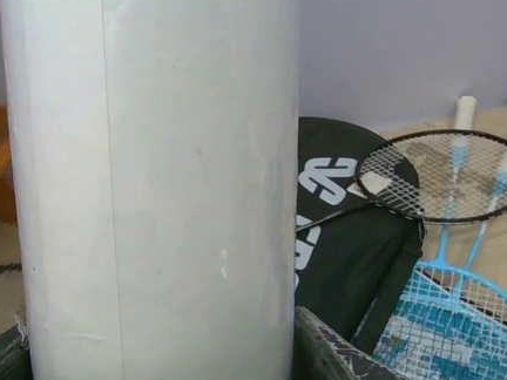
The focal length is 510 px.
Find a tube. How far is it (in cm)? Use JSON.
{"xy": [161, 204], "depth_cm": 8.4}
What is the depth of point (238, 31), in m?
0.083
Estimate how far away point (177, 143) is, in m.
0.083
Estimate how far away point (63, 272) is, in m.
0.090
